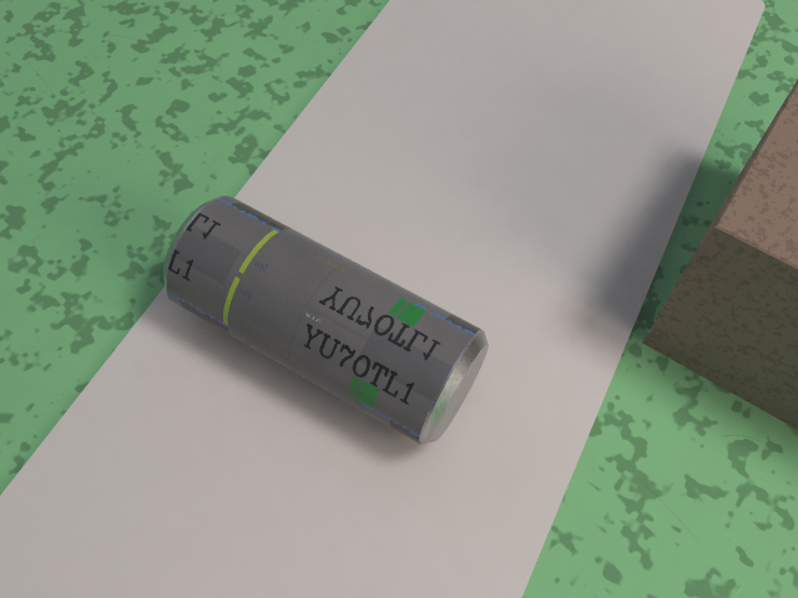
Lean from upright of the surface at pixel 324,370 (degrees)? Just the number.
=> 18
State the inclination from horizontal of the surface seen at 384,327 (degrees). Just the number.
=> 9
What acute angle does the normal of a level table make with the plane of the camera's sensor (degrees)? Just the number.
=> 58
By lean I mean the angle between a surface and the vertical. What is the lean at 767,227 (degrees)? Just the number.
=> 90
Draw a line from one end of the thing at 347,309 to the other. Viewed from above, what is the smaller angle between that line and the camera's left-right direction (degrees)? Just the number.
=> 31
